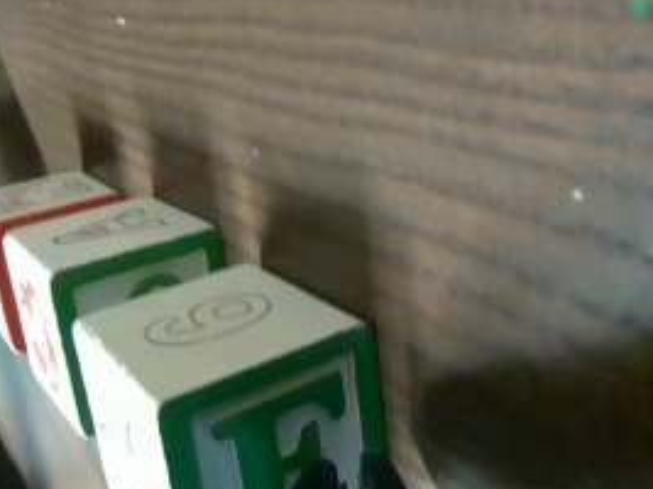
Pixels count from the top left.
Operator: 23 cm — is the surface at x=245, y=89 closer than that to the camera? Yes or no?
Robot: Yes.
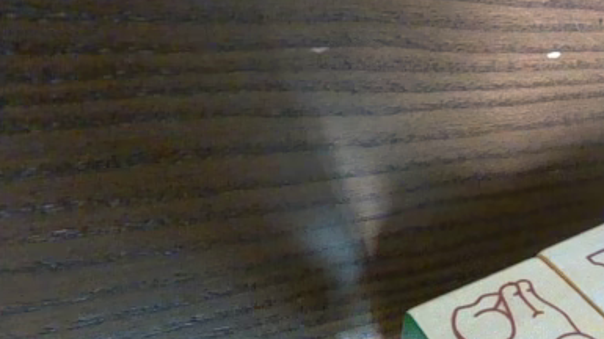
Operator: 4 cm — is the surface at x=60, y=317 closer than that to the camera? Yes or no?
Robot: No.
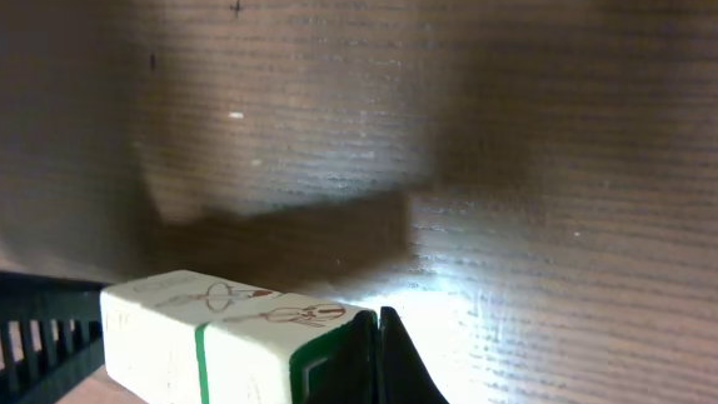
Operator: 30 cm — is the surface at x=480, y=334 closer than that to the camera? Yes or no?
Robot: Yes.
